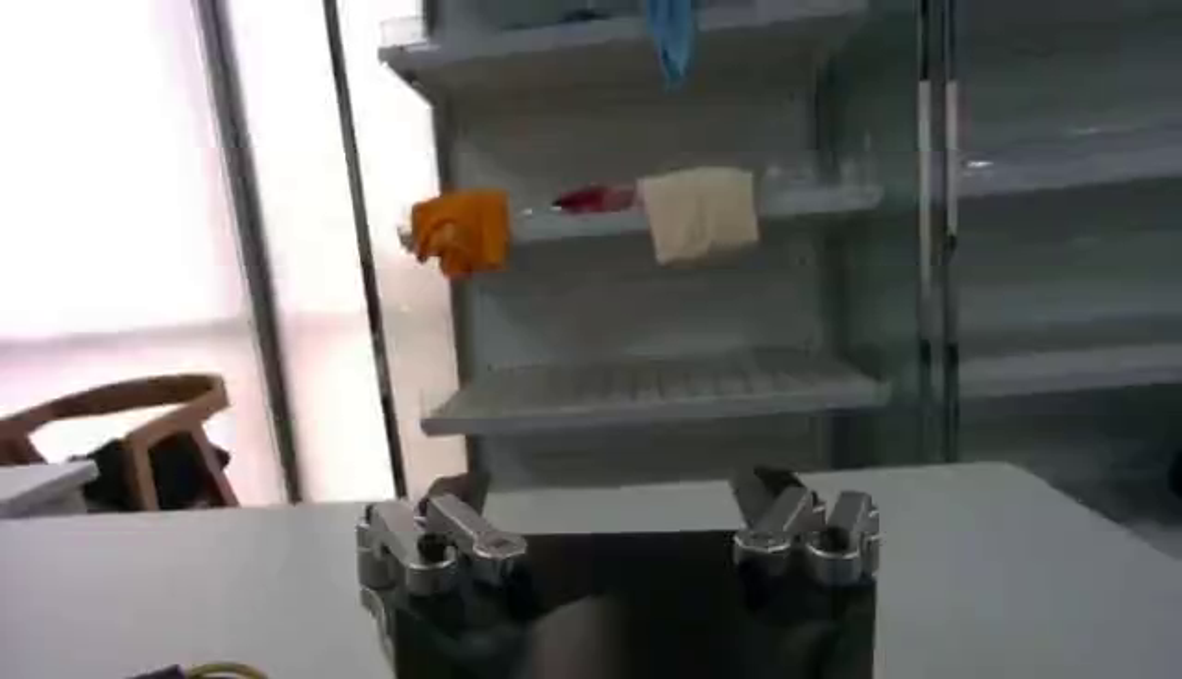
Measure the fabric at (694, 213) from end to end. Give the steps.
Actual span ≈ 19.2 cm
Opposite edges: (649, 222), (754, 203)
Span in pixels = sqrt((754 - 649)^2 + (222 - 203)^2) = 107 px
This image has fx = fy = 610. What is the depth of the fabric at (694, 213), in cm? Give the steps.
Depth = focal length * actual span / span in pixels = 610 * 19.2 / 107 = 109.5 cm
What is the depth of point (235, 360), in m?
1.922
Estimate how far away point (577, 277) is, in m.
1.514
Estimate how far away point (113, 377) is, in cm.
197.6
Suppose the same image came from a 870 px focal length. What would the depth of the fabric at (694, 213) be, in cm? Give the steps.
Depth = focal length * actual span / span in pixels = 870 * 19.2 / 107 = 156.1 cm
